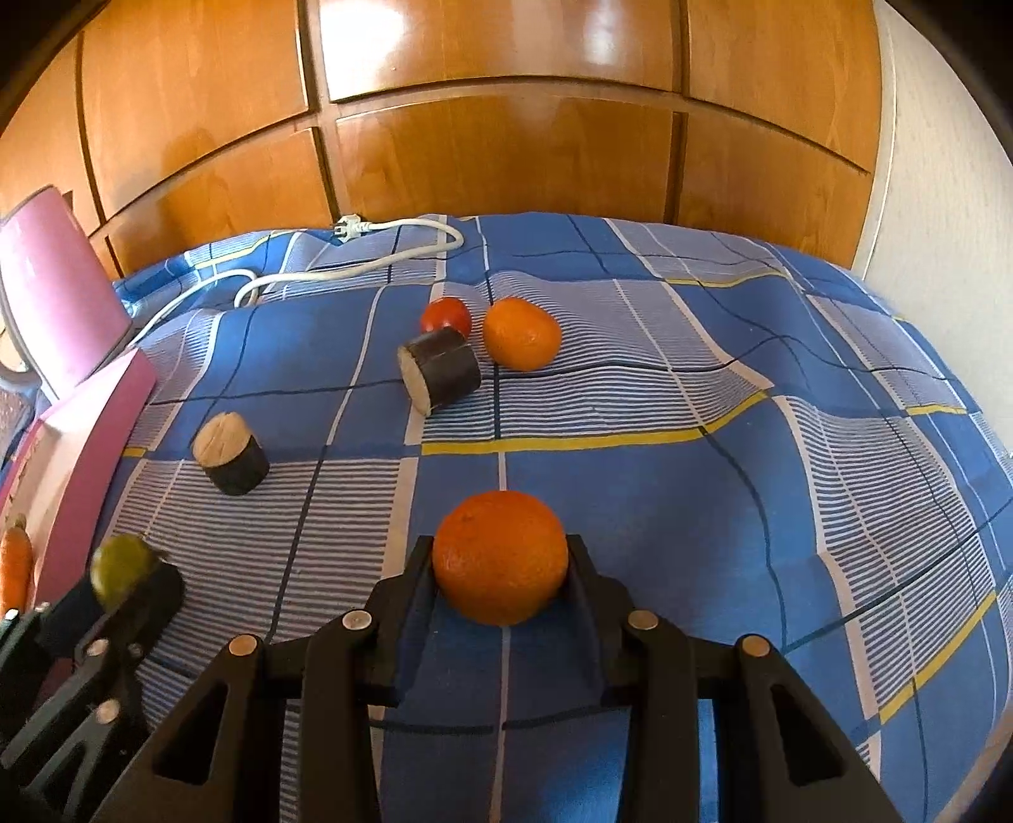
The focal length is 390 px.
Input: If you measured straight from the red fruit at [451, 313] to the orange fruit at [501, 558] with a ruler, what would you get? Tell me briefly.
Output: Best guess: 14.6 cm.
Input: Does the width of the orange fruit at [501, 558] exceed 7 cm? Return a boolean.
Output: False
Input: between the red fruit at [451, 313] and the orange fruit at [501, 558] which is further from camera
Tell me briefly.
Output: I think the red fruit.
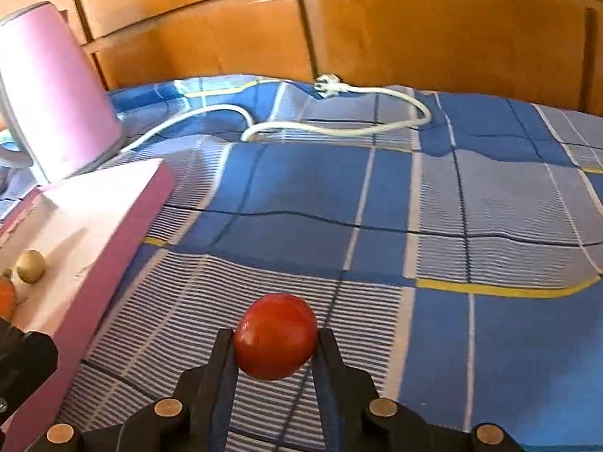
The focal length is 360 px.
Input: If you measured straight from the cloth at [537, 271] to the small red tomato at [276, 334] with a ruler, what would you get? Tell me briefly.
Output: Best guess: 18.2 cm.
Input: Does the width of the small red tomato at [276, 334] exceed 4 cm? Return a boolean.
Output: False
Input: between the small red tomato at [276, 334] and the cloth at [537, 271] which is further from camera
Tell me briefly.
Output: I think the cloth.
